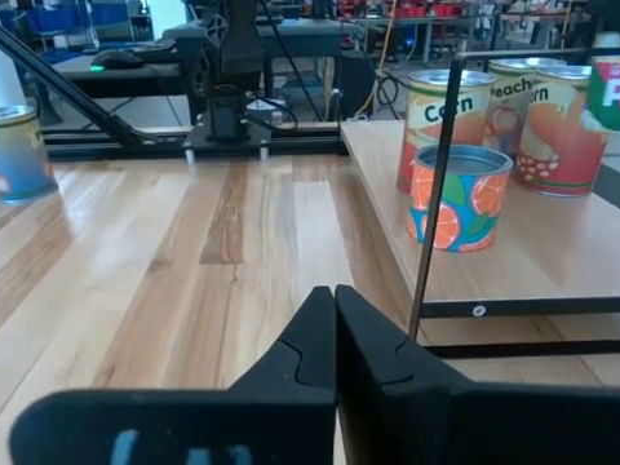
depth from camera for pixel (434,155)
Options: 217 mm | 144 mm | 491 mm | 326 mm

326 mm

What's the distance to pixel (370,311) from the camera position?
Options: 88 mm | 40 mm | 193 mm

88 mm

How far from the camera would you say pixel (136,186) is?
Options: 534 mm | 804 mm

534 mm

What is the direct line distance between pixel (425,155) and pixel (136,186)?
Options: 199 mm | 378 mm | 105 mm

378 mm

